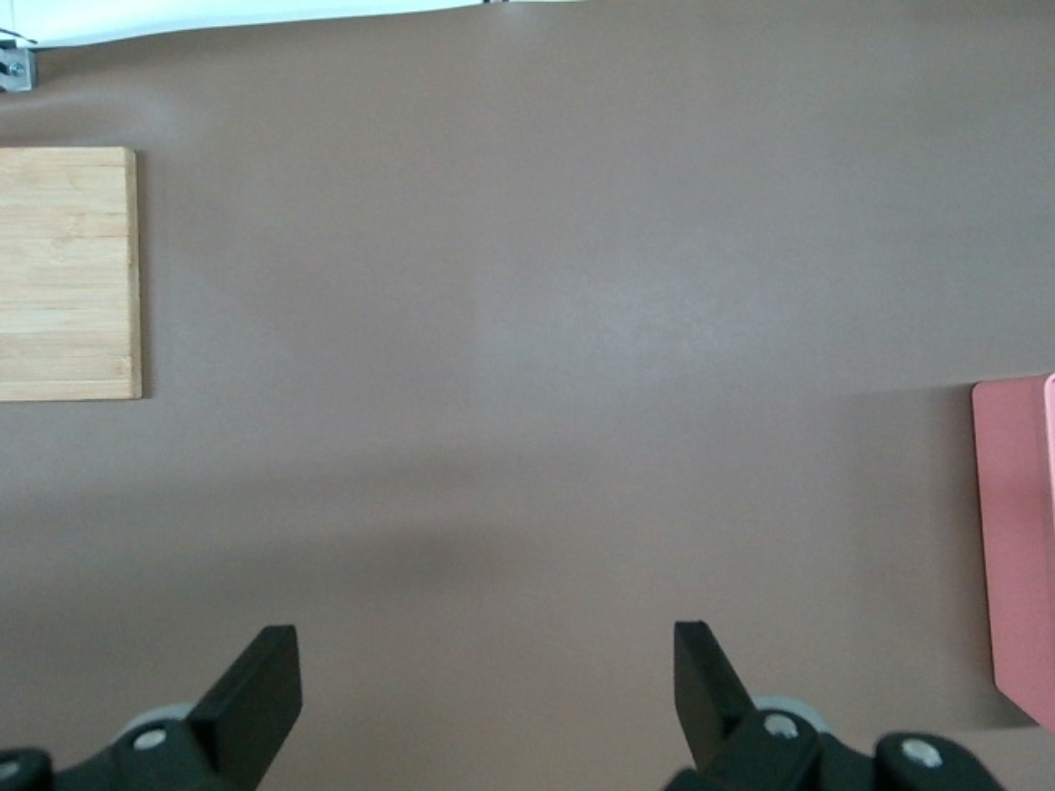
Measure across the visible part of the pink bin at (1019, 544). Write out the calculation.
Physical span ~ 30.1 cm
Opposite edges: (1012, 379), (1012, 701)
Span in pixels = 701 - 379 = 322 px
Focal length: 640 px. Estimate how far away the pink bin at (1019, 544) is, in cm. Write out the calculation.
Distance from the camera = focal length * physical span / span in pixels = 640 * 30.1 / 322 = 59.8 cm
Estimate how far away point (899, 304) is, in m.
0.609
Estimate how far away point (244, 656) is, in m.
0.138
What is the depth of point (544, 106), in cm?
61.1
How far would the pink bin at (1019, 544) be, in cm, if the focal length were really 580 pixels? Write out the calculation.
Distance from the camera = focal length * physical span / span in pixels = 580 * 30.1 / 322 = 54.2 cm
